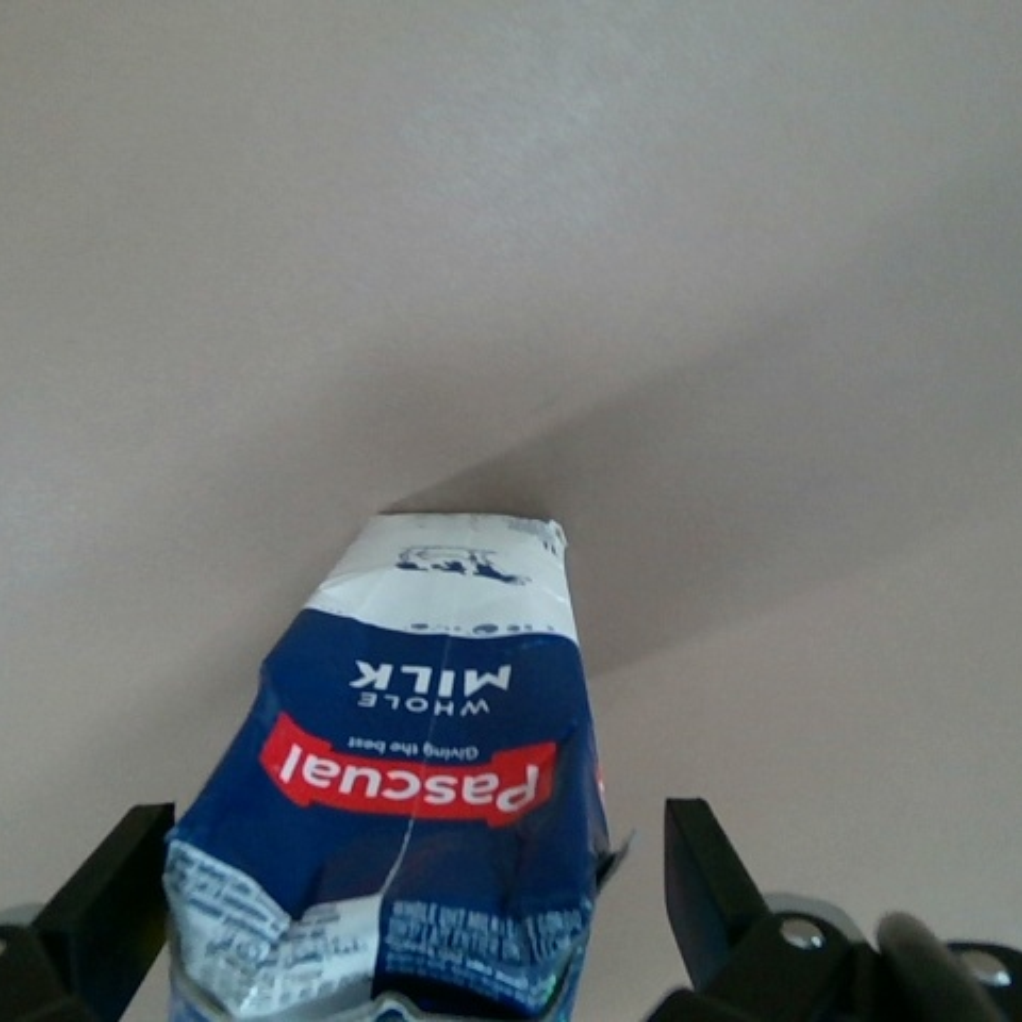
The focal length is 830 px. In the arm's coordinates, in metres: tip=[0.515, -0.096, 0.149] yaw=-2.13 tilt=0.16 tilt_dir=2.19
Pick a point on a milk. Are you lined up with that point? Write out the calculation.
Milk: pixel (418, 786)
Where the gripper would land: (467, 564)
Gap right in the image ≈ 0.002 m
Gap up in the image ≈ 0.016 m (measured in the arm's xy plane; from this camera angle, the point appears below the landing spot)
Image right, in the arm's axes = (cos(yaw), sin(yaw)) = (cos(-2.13), sin(-2.13)) = (-0.531, -0.848)
Image up, in the arm's axes = (-sin(yaw), cos(yaw)) = (0.848, -0.531)
Move = gap right * image right + gap up * image up = 0.002 * (-0.531, -0.848) + 0.016 * (0.848, -0.531) = (0.013, -0.010) m
New position = tip + move = (0.515, -0.096) + (0.013, -0.010) = (0.528, -0.106) m
Length of the move = sqrt(0.013^2 + (-0.010)^2) = 0.016 m
Lined up (within 0.02 m)? 0.016 < 0.02, so yes
